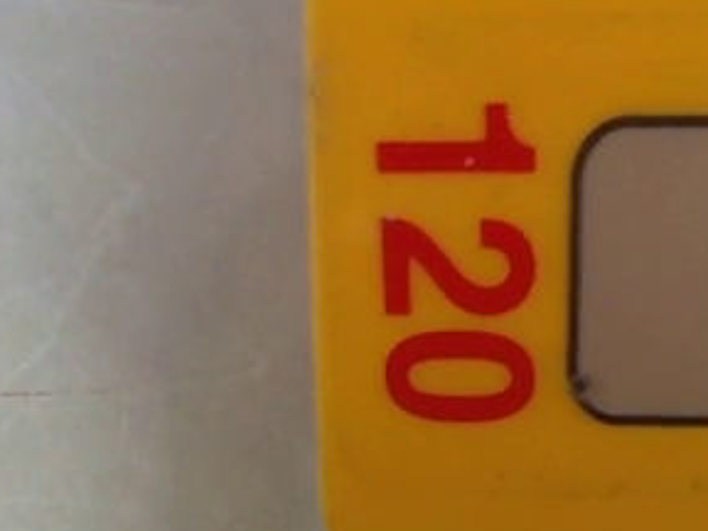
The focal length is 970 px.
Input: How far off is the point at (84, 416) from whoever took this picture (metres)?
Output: 0.101 metres.
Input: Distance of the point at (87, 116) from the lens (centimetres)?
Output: 9.0 centimetres.
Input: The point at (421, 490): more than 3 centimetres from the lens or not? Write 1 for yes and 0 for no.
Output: 1
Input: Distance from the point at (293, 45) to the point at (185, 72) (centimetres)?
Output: 1.0 centimetres.
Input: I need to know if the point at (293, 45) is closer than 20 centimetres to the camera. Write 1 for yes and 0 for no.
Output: 1
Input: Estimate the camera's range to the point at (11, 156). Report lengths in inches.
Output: 3.7 inches.
